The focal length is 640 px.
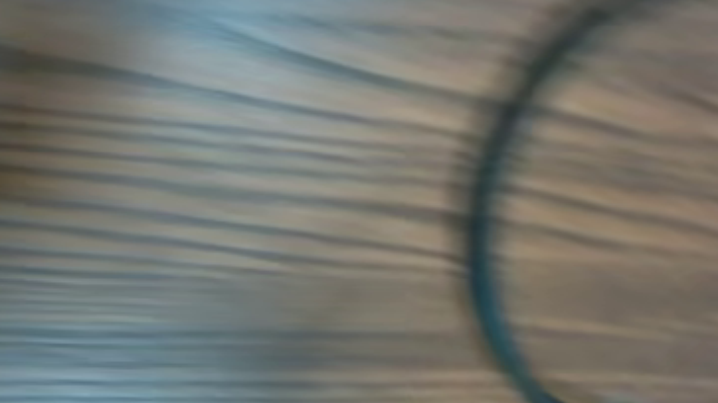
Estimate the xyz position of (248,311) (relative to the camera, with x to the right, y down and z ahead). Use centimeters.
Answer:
(-2.8, 2.7, 15.7)

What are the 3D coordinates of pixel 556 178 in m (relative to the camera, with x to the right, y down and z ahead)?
(0.053, -0.006, 0.184)

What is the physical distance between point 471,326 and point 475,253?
0.022 metres

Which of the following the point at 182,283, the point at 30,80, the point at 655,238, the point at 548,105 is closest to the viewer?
the point at 30,80

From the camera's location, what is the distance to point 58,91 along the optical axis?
131 millimetres

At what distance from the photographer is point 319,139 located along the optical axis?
156 mm

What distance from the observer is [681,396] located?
0.222m

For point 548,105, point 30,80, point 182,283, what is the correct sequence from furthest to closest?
point 548,105 > point 182,283 > point 30,80

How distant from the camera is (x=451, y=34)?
164 mm

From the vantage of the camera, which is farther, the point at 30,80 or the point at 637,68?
the point at 637,68

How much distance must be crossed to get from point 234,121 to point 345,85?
0.028m

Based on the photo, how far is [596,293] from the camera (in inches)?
7.81

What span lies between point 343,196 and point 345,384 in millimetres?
52

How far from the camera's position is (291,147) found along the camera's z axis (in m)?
0.153

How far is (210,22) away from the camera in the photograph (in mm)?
141

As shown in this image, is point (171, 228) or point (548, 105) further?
point (548, 105)

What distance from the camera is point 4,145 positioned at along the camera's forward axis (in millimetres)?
129

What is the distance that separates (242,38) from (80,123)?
4.0 cm

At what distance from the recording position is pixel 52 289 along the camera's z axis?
138 mm

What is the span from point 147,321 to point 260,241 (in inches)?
1.30

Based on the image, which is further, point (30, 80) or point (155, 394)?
point (155, 394)

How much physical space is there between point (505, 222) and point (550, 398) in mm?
61

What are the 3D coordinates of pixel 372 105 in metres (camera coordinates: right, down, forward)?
(0.003, -0.023, 0.160)
